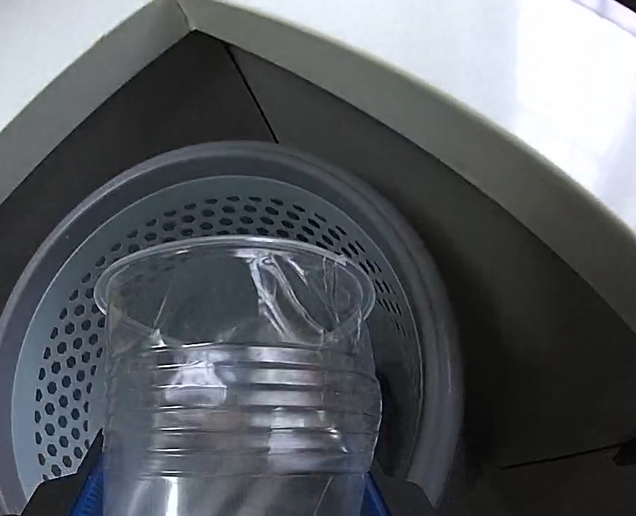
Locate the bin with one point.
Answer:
[48,364]

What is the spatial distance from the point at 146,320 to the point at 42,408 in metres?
0.224

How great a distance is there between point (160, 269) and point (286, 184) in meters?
0.156

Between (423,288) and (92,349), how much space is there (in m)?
0.240

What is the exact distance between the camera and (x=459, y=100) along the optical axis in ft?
0.455

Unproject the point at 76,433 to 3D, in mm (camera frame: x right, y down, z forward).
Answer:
(-167, 121, 271)

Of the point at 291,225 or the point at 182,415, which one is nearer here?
the point at 182,415

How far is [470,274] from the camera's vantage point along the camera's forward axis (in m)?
0.251

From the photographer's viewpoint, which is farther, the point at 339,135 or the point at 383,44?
the point at 339,135

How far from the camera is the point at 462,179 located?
0.197m

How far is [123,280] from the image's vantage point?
9.6 centimetres

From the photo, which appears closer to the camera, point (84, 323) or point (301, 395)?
point (301, 395)

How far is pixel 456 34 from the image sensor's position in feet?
0.504

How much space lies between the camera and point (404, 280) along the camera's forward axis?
19.9cm

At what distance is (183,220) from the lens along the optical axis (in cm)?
29.0

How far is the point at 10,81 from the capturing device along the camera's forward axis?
0.238 meters

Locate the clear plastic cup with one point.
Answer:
(238,461)

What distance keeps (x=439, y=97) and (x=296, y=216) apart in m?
0.142

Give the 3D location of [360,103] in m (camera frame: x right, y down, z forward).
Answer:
(0.020, -0.066, 0.189)
